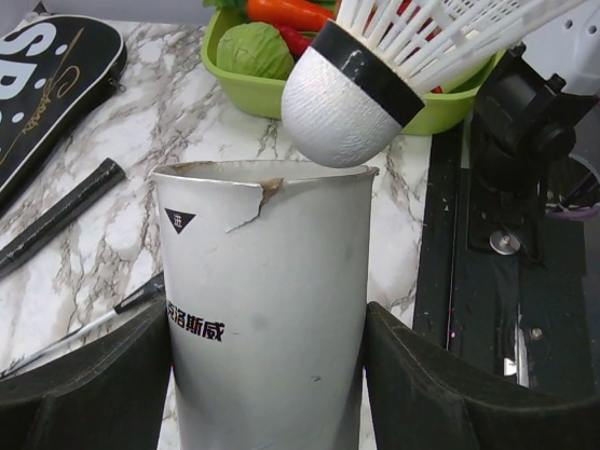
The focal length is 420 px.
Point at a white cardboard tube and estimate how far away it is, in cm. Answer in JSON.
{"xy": [267, 237], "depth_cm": 10.0}
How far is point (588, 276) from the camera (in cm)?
41.5
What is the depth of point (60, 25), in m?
0.673
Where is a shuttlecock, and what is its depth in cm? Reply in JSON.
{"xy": [355, 87], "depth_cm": 10.1}
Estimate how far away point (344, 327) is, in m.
0.118
